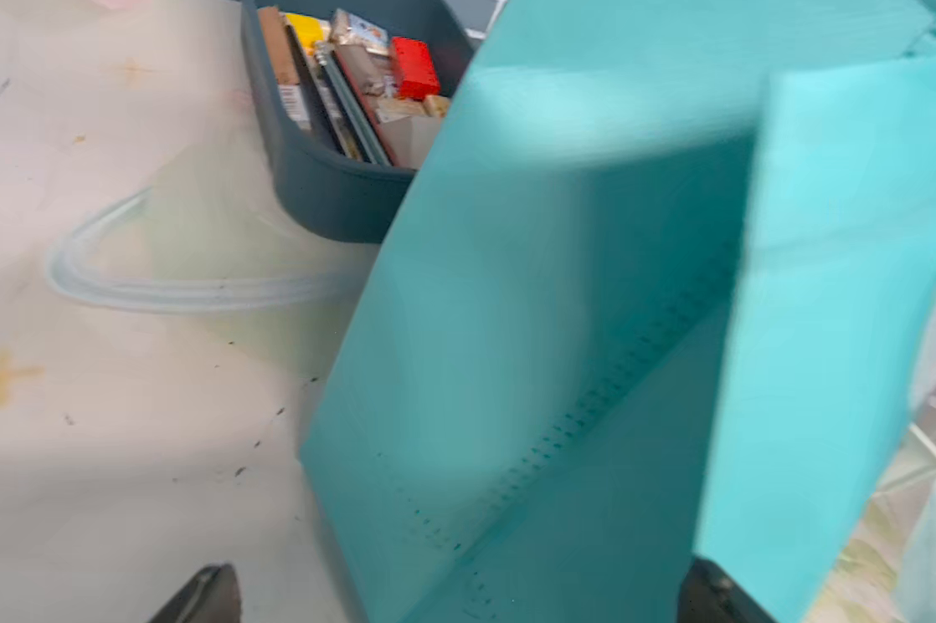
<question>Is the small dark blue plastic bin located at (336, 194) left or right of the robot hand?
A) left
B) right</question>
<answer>A</answer>
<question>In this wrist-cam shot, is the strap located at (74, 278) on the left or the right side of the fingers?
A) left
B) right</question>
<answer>A</answer>
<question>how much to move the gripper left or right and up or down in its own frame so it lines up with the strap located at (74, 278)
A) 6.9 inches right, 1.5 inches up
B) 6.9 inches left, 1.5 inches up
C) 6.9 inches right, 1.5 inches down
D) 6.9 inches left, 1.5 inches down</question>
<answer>D</answer>
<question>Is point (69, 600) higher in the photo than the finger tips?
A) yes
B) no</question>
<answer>B</answer>
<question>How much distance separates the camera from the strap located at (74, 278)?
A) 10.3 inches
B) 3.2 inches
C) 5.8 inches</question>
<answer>A</answer>
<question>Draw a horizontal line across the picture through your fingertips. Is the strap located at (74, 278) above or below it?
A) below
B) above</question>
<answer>B</answer>
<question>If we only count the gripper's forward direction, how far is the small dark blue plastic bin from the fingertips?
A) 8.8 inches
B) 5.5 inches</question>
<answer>A</answer>
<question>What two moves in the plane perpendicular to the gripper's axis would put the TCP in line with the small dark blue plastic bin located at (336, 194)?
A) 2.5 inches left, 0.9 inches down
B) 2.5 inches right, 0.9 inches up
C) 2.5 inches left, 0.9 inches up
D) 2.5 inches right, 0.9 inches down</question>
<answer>A</answer>
